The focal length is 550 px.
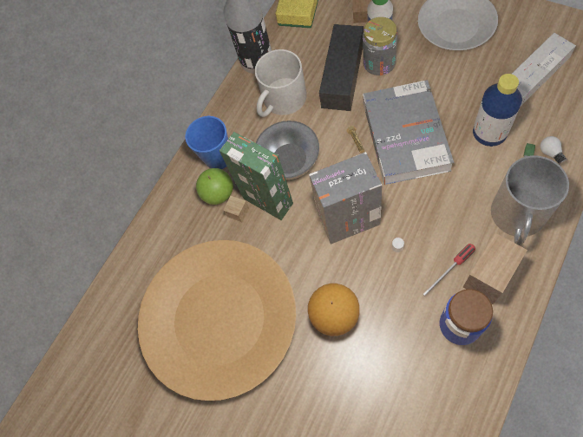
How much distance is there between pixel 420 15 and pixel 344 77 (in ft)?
0.736

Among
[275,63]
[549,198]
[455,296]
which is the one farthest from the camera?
[275,63]

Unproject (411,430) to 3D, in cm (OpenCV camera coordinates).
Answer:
(18.0, 31.8, 82.6)

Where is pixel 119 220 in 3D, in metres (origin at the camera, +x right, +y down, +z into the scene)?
(-0.613, 0.008, 1.973)

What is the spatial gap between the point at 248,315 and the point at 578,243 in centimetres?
126.3

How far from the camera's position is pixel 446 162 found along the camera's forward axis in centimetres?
95.2

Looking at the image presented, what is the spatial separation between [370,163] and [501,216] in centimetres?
24.7

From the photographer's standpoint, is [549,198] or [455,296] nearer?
[455,296]

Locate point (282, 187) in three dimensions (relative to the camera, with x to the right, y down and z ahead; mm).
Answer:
(-15, -51, 913)

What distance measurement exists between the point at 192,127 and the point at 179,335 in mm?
364

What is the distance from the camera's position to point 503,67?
3.443 feet

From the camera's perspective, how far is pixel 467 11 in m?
1.106

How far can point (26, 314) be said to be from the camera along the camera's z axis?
188.1 cm

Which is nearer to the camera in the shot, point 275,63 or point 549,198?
point 549,198

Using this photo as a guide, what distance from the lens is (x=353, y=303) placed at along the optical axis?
848 millimetres

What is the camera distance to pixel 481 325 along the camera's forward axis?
2.517 feet

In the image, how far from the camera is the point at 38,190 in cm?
206.8

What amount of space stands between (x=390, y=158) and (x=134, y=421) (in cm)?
61.2

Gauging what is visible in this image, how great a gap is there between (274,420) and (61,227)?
1.419m

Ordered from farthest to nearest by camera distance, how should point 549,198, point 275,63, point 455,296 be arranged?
1. point 275,63
2. point 549,198
3. point 455,296

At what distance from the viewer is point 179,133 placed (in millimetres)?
2083

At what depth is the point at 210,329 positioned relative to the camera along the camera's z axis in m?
0.923
